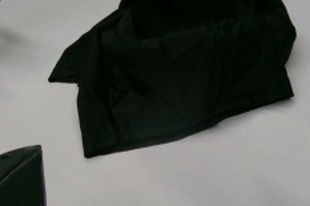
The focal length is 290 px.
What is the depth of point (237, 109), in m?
0.22
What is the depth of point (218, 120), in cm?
21.8
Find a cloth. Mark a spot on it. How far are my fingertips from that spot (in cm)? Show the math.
Where the fingertips would meet: at (179, 155), depth ≈ 11.2 cm
Cloth: at (181, 59), depth ≈ 22.1 cm
Forward = object depth − fingertip depth = 22.1 − 11.2 = 10.9 cm
Right of the fingertips ≈ 1.1 cm
Down from the fingertips ≈ -6.5 cm
Total distance = √(forward² + right² + down²) = √(10.9² + 1.1² + (-6.5)²) = 12.7 cm
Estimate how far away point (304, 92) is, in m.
0.23
